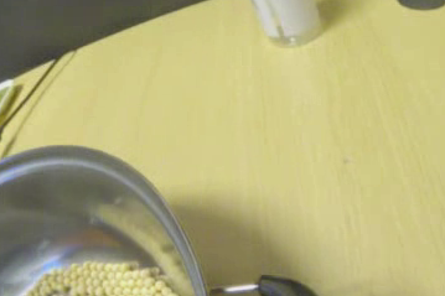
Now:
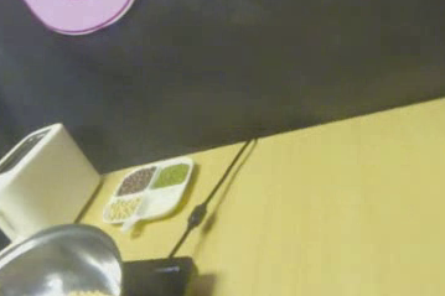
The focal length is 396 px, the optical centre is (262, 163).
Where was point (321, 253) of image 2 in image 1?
hidden
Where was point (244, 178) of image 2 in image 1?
[52, 93]
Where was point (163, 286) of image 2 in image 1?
out of view
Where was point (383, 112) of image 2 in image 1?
[199, 6]
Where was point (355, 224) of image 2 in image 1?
[117, 139]
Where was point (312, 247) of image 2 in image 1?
hidden
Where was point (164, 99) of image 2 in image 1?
out of view
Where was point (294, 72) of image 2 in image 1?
out of view
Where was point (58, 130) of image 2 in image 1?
out of view
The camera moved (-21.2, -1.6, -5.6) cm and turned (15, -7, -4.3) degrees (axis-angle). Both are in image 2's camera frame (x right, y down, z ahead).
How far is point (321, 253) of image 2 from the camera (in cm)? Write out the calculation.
Match in image 1: hidden, so can't triangulate
Estimated depth ≈ 44.0 cm
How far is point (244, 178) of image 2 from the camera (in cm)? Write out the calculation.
Match in image 1: (52, 93)
Lens distortion: too large to triangulate
Estimated depth ≈ 62.5 cm
